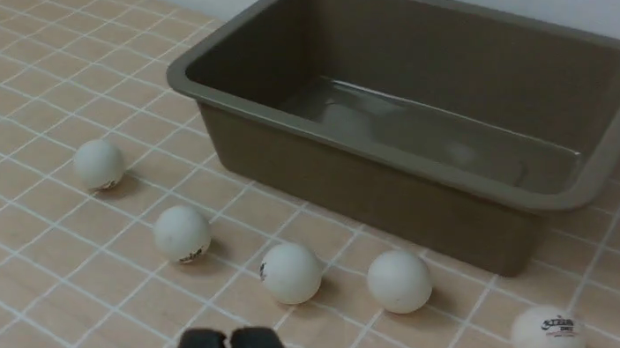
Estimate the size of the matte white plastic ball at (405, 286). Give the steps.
True span ≈ 4.0 cm
Opposite edges: (376, 257), (423, 304)
Span in the image = √((423 - 376)² + (304 - 257)²) = 66 px
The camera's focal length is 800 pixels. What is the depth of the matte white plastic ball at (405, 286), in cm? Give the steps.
Distance from the camera = focal length · true span / span in the image = 800 · 4.0 / 66 = 48.5 cm
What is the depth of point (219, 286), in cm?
54.2
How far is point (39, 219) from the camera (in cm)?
60.8
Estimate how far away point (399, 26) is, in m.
0.685
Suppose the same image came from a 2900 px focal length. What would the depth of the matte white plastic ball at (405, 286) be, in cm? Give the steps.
Distance from the camera = focal length · true span / span in the image = 2900 · 4.0 / 66 = 175.8 cm
